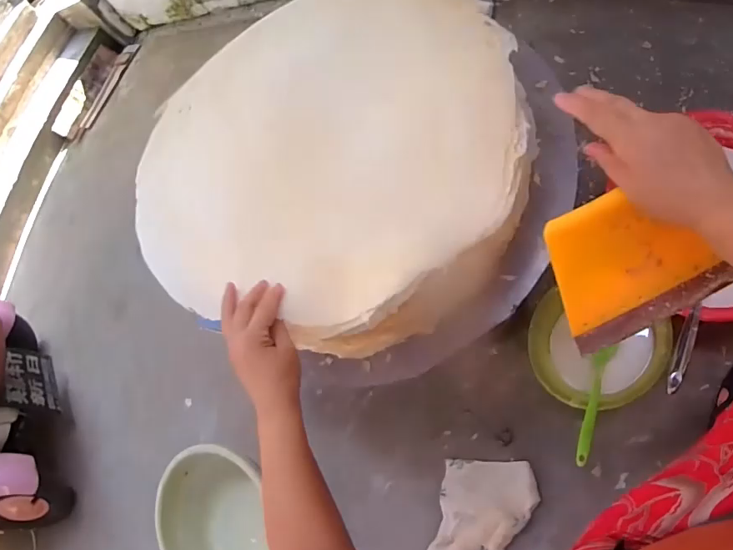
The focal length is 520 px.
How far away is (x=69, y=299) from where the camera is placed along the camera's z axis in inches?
63.26

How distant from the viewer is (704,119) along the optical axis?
726mm

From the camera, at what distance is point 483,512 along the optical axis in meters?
0.749

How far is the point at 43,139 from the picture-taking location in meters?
2.073

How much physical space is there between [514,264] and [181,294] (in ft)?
1.308

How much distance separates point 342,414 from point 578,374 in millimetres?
446

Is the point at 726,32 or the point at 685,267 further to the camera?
the point at 726,32

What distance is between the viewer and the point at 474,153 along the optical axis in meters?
0.529

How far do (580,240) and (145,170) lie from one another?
1.886ft

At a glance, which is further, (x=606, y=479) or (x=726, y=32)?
(x=726, y=32)

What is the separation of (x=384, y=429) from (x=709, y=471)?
2.073ft

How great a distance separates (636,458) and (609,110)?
63.0cm

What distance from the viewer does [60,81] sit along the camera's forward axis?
6.595 feet

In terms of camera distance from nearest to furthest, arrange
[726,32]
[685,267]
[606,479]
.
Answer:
[685,267]
[606,479]
[726,32]

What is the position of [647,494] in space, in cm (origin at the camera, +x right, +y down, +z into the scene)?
(26.8, 23.5, 43.1)

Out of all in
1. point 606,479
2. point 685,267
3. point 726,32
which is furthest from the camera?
point 726,32

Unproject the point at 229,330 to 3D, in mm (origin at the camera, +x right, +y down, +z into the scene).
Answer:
(-142, 59, 516)

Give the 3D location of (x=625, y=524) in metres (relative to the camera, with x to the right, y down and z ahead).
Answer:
(0.245, 0.265, 0.430)

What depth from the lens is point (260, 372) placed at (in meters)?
0.471

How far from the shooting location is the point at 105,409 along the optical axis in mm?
1309

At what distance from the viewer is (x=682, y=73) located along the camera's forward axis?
0.871 metres

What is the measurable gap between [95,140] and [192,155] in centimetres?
168.4
